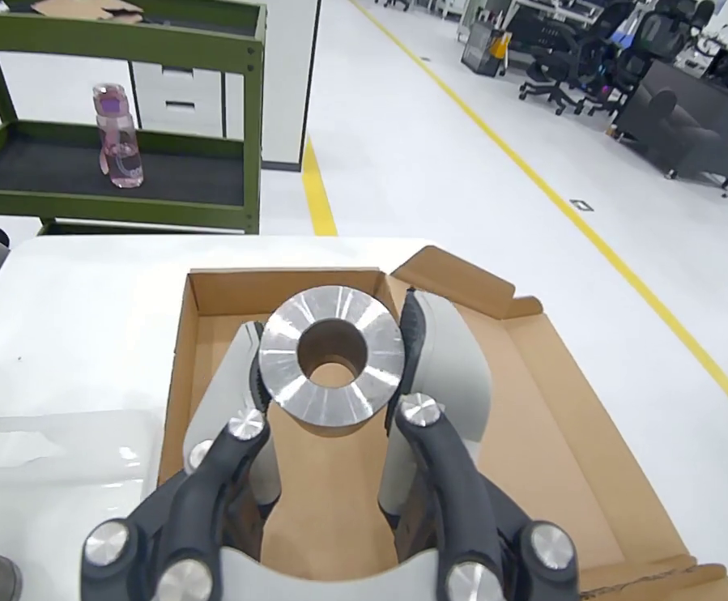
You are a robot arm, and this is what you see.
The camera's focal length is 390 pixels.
Q: distance between the surface at (707, 193) and the surface at (116, 496) (centimeters)? -> 401.9 centimeters
How much depth separates the surface at (249, 277) from the surface at (707, 193) (centimeters)? -> 254.2 centimeters
What's the depth of the surface at (575, 16) in this frame (centimeters)? -> 342.8 centimeters
depth from camera for the surface at (247, 154)
Answer in centimeters. -> 76.9 centimeters
the surface at (116, 496) further from lens than the surface at (197, 372) -> no
How much is the distance from the surface at (536, 263) to the surface at (249, 277) (centimeters)? -> 159.5 centimeters
